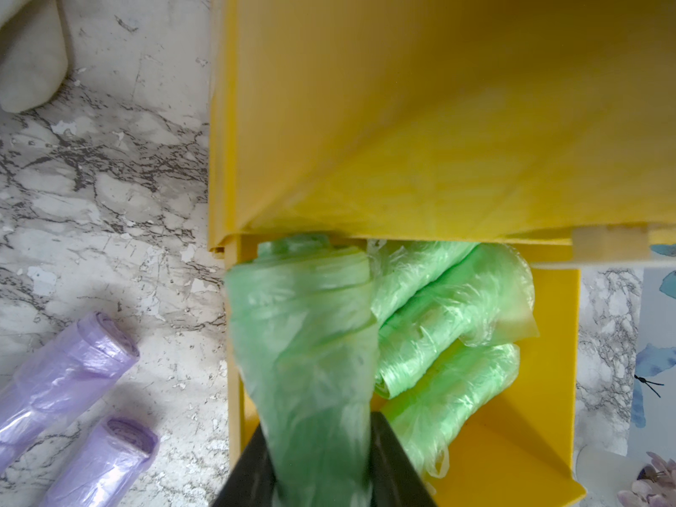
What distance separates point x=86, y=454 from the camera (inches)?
Around 5.9 in.
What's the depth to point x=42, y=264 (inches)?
Around 6.3 in.
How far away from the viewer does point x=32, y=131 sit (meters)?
Around 0.161 m.
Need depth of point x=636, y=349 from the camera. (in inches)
Around 19.2 in.
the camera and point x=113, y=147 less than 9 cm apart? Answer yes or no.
No.
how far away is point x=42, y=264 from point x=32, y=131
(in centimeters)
Around 7.5 cm.
